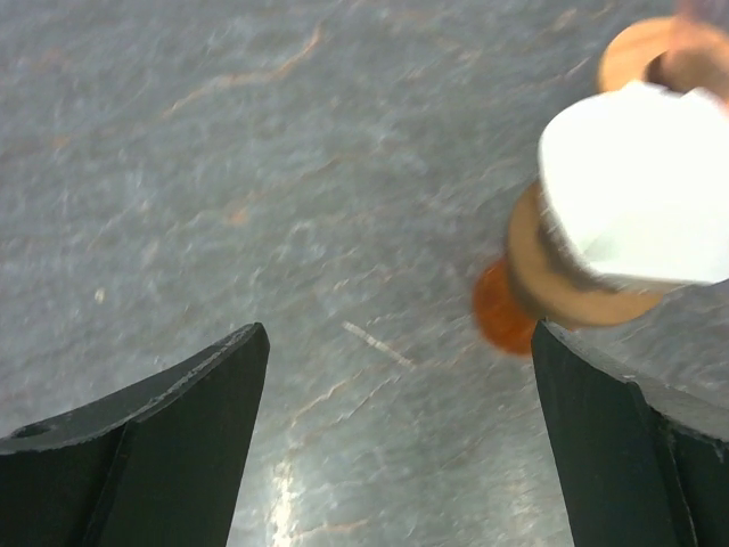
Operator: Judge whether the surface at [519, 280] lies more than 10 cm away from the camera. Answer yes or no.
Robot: yes
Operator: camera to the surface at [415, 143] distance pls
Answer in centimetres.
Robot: 46.6 cm
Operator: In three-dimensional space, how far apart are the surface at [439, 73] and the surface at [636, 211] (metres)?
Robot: 0.342 m
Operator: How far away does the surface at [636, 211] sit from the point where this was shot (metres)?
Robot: 0.202 m
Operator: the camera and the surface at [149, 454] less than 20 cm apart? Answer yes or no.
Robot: yes
